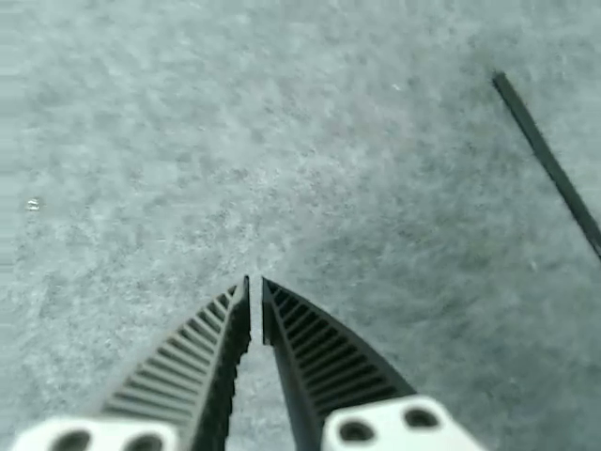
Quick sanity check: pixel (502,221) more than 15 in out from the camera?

no

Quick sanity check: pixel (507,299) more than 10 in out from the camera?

no

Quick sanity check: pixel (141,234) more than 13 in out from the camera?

no

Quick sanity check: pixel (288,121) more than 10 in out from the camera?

no

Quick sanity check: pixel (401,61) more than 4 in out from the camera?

yes

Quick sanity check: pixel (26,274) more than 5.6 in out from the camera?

yes

